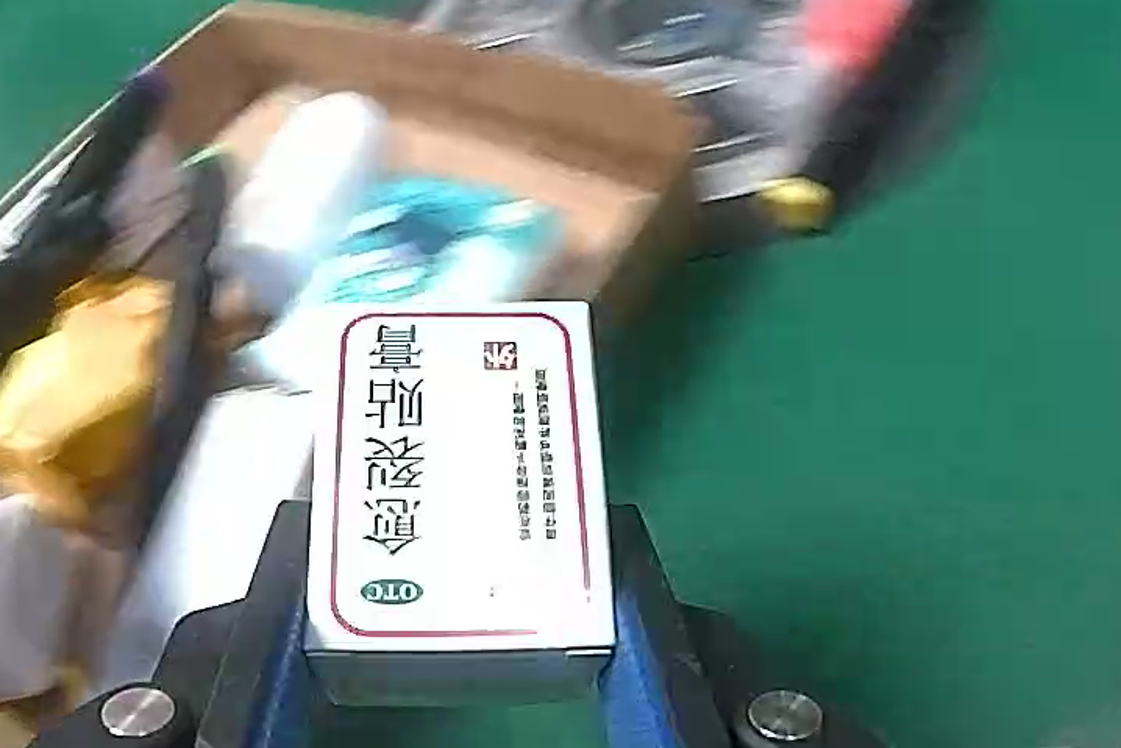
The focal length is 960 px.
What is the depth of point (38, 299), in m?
0.19
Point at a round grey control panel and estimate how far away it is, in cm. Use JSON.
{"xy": [669, 16], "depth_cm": 32.9}
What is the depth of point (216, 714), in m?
0.08
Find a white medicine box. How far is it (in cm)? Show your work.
Position in the image: (462, 470)
Edges: (317, 488), (603, 477)
Apparent size = sqrt((603 - 317)^2 + (488 - 477)^2) = 286 px
Actual size ≈ 3.2 cm
Distance = focal length * actual size / apparent size = 960 * 3.2 / 286 = 10.7 cm
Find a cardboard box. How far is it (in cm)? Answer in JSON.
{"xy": [462, 77], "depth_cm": 28.5}
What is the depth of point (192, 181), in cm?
27.7
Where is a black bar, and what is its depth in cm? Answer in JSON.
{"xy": [901, 77], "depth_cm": 27.0}
